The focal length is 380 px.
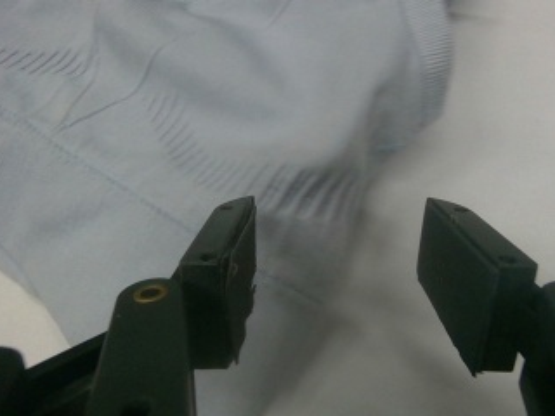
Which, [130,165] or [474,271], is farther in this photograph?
[130,165]

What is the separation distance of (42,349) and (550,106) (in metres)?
0.249

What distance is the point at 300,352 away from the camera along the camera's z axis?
135 mm

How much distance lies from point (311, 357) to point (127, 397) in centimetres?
10.1

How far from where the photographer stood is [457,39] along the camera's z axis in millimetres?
206

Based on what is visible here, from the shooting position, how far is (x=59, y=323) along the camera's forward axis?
5.87 inches

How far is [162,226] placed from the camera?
0.154 m

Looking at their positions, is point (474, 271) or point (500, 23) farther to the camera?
point (500, 23)

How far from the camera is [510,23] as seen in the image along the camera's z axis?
0.205 m

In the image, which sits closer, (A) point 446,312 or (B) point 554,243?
(A) point 446,312

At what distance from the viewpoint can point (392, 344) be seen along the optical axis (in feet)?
0.445

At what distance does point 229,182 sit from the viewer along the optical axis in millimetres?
155

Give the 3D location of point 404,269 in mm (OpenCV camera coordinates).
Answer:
(51, 25, 148)

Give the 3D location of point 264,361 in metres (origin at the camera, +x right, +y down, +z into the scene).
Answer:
(-0.004, 0.051, 0.126)

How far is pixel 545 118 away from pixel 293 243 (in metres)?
0.140

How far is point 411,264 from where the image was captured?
14.8 cm

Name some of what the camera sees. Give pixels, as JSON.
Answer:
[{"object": "ribbed hem", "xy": [434, 59]}]

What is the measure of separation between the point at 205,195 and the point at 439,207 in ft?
0.319
